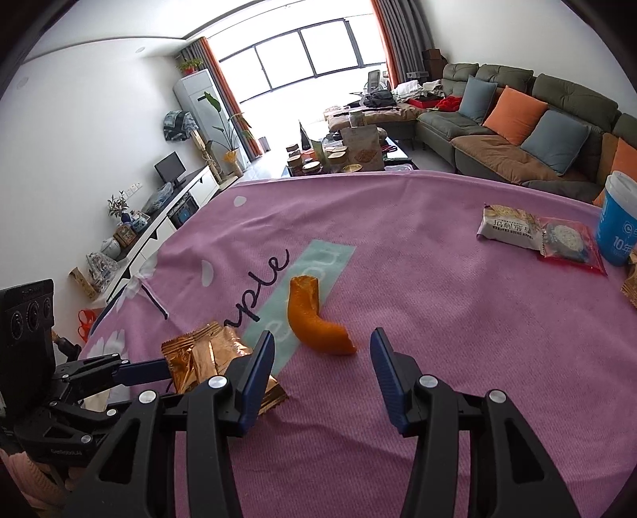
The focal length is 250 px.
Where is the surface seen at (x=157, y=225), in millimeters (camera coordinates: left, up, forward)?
(1370, 423, 1693)

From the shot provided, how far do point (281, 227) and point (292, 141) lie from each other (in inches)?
154.06

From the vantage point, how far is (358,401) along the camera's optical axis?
11.7 centimetres

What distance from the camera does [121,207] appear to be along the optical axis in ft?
5.11

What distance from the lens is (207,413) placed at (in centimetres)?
6.3

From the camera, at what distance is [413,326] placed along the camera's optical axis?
0.14 m

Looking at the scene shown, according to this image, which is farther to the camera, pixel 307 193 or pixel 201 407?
pixel 307 193

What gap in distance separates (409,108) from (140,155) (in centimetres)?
273.6

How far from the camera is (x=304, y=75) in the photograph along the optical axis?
3.45 m

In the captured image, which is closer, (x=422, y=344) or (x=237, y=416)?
(x=237, y=416)

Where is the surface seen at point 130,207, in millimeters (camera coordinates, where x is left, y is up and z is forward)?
(1791, 644, 1728)

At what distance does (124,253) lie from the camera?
55.99 inches

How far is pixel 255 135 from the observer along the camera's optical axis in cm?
324.7

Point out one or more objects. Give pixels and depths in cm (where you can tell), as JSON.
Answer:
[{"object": "pale green strip", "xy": [330, 258], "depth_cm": 20.1}, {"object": "orange peel", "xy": [314, 322], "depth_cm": 14.1}, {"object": "red-edged clear packet", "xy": [569, 243]}, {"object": "blue paper cup", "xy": [617, 223]}, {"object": "white snack packet", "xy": [505, 225], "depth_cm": 15.0}]

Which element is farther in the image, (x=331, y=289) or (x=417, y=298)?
(x=331, y=289)

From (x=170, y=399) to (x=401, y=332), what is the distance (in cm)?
12.6

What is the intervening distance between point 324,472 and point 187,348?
0.387 ft

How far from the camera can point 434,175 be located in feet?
0.76
